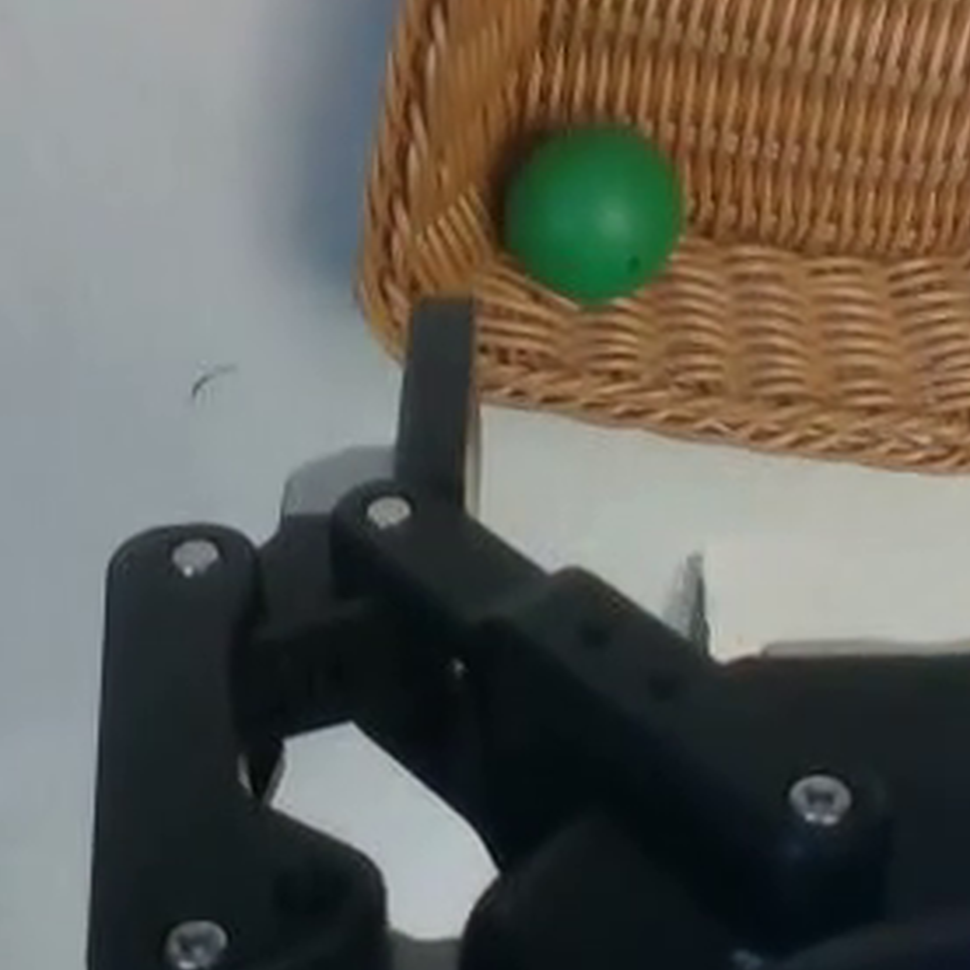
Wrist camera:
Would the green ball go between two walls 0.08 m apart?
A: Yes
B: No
A
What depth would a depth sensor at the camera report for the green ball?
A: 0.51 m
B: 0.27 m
A
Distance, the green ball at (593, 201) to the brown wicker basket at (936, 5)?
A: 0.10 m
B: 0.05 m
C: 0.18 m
A
